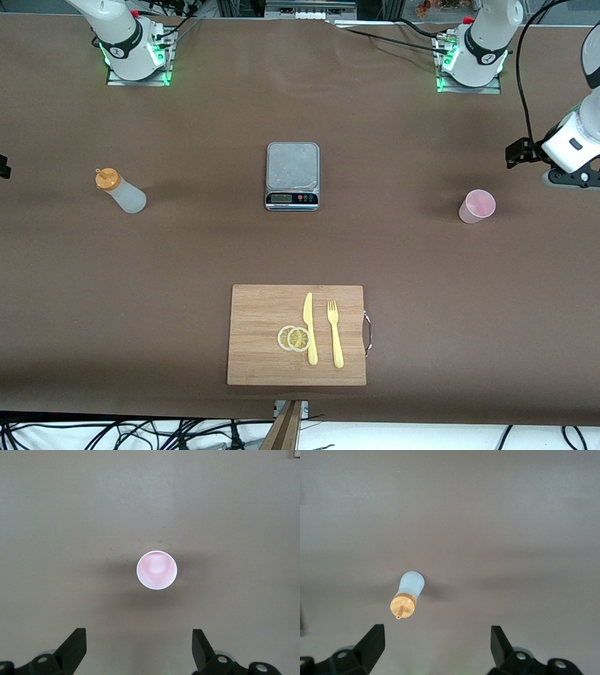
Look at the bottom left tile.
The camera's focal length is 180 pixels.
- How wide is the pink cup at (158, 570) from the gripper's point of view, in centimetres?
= 7.9
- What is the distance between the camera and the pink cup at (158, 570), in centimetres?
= 41.5
